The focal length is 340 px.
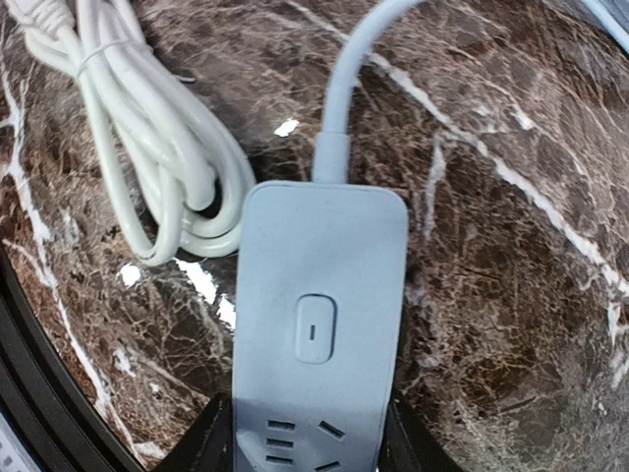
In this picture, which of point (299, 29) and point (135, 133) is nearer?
point (135, 133)

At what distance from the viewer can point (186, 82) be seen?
0.119 metres

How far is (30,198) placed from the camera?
124mm

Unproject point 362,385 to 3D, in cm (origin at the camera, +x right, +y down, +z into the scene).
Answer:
(1.4, 3.8, 7.9)

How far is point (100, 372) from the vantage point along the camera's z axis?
0.387ft

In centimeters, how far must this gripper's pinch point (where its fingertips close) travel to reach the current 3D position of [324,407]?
1.7

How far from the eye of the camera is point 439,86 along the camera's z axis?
0.112 m

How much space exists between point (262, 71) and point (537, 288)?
0.133 m

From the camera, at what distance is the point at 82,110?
0.405 ft

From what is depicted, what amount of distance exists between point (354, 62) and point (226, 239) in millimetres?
71

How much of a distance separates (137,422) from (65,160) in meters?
0.119

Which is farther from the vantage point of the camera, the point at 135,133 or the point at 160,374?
the point at 160,374

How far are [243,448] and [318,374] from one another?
3.3 centimetres

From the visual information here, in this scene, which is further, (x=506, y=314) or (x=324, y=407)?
(x=506, y=314)

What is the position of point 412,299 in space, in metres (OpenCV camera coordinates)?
(0.037, 0.021, 0.110)

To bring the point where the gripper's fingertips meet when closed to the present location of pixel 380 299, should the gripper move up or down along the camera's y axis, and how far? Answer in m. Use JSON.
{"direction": "up", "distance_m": 0.037}

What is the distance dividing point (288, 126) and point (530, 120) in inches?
3.79

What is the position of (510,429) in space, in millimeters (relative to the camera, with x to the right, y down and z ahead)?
(84, 78, 104)

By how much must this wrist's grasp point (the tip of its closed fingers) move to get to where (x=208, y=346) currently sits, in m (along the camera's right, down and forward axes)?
(-0.035, -0.012, 0.021)

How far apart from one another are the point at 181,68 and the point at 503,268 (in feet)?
0.484

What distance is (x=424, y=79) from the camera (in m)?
0.112

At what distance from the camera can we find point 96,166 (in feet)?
0.398

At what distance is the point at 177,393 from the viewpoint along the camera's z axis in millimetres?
115

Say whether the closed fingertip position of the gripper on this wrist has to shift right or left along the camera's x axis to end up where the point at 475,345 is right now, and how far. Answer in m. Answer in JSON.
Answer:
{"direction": "right", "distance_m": 0.061}

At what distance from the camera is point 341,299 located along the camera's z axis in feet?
0.262
